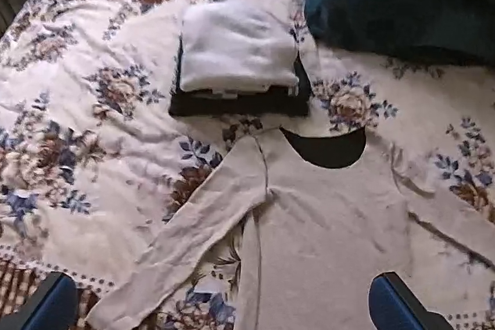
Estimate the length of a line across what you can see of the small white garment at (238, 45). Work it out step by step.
Real size ≈ 25.3 cm
Endpoints: (182, 45), (296, 45)
Apparent size = 296 - 182 = 114 px
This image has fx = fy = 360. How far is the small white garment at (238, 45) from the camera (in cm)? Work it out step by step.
Depth = focal length * real size / apparent size = 360 * 25.3 / 114 = 79.9 cm
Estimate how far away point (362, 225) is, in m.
0.60
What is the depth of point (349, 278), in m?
0.55
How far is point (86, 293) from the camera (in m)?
0.58
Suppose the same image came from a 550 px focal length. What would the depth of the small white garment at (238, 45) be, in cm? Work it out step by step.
Depth = focal length * real size / apparent size = 550 * 25.3 / 114 = 122.1 cm
